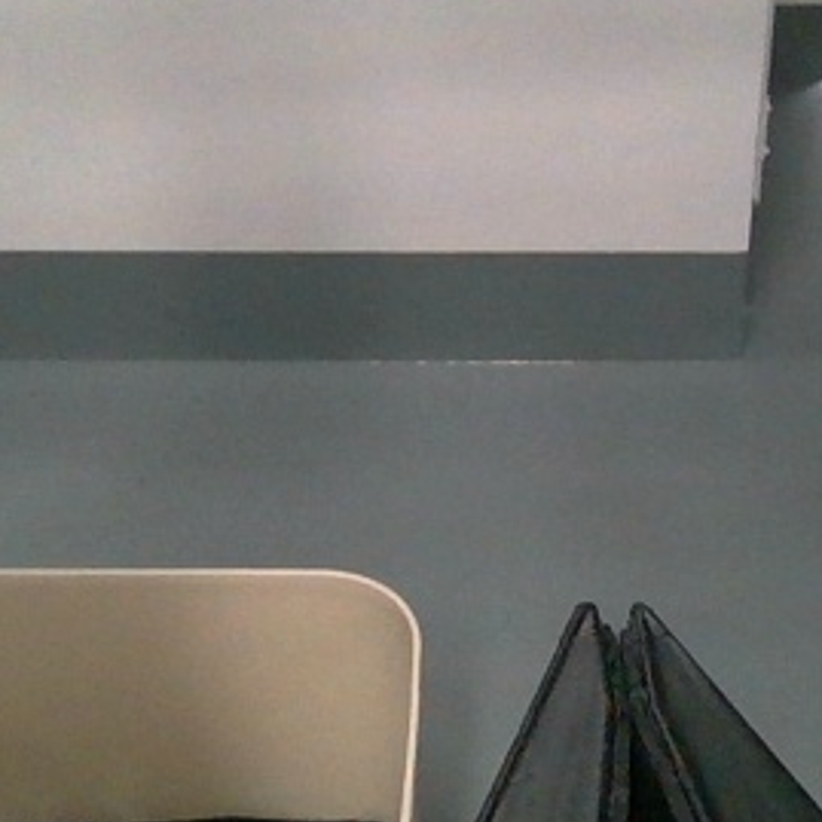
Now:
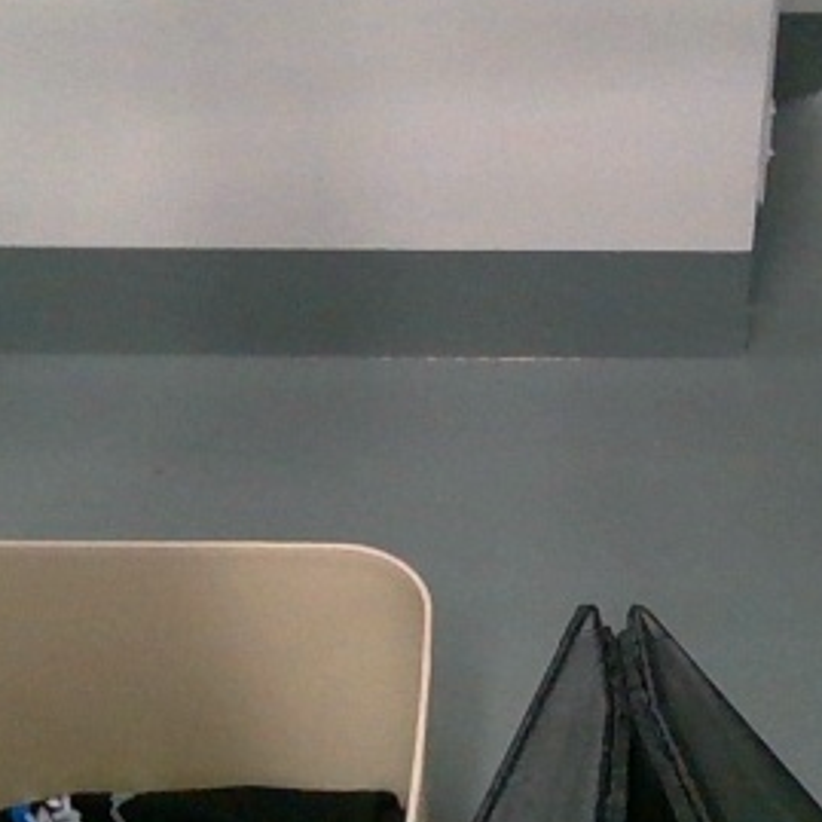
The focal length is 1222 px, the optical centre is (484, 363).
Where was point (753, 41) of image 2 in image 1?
[748, 36]
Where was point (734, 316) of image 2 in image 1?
[731, 318]
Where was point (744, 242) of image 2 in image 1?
[740, 243]
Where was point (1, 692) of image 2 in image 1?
out of view
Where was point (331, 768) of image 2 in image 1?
[320, 798]
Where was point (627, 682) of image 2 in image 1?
on the gripper
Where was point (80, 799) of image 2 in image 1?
out of view
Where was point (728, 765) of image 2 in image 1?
on the gripper
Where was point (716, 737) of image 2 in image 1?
on the gripper
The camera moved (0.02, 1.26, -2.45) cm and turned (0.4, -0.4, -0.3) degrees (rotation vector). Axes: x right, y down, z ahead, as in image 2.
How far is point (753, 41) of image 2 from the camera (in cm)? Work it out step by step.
Same point in image 1: (748, 36)
Lens distortion: small
Without the rotation = (748, 36) rotated by (-0.4, 0.4, 0.3) degrees = (758, 46)
Parallax in x = 758 - 753 = 5 px, too small to triangulate
Estimated depth ≈ 104.2 cm
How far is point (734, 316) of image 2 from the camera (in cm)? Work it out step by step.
Same point in image 1: (731, 318)
Lens distortion: small
Without the rotation = (731, 318) rotated by (-0.4, 0.4, 0.3) degrees = (740, 328)
Parallax in y = 328 - 316 = 12 px
Pixels from centre = 328 - 363 = -35 px
Depth = (focal length × move down - pixels from centre × move ahead) / parallax = (1222 × 1.26 - (-35) × (-2.45)) / 12 = (1539.72 - 85.75) / 12 = 1453.97 / 12 = 121.2 cm
